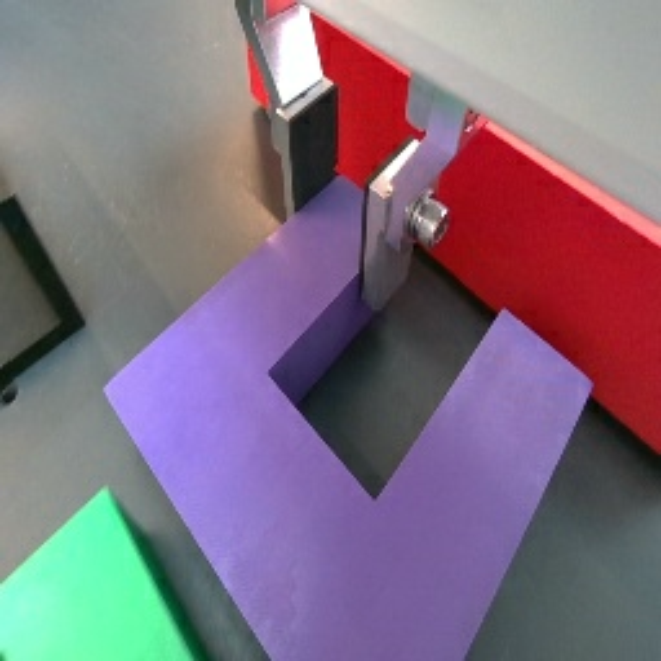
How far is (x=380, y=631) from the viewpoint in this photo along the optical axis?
9.8 cm

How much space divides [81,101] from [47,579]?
0.676ft

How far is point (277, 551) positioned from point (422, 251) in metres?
0.12

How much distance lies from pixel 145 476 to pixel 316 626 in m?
0.07

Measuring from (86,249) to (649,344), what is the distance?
21.2cm

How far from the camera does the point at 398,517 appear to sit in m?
0.11

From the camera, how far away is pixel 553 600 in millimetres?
119

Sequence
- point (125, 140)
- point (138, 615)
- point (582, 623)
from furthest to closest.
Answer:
point (125, 140) > point (582, 623) > point (138, 615)

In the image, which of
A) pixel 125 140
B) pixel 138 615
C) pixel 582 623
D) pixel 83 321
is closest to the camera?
pixel 138 615

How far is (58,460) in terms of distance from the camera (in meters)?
0.13

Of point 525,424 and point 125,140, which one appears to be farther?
point 125,140

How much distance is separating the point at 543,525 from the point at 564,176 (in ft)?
0.27

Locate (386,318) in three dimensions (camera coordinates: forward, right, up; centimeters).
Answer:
(16.3, 2.5, 0.3)

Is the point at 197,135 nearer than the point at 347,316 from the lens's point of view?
No

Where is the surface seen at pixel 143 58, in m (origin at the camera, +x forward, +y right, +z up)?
(0.246, -0.111, 0.126)

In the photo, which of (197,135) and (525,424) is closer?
(525,424)

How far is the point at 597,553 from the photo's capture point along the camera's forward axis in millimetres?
126

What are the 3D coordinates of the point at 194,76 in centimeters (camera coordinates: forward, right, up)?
(23.9, -7.7, 11.4)

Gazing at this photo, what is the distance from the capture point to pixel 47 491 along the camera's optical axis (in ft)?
0.42

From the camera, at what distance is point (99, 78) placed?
9.24 inches

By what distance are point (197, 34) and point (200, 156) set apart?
97mm

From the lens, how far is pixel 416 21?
2.70 inches

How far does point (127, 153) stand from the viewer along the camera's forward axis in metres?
0.20
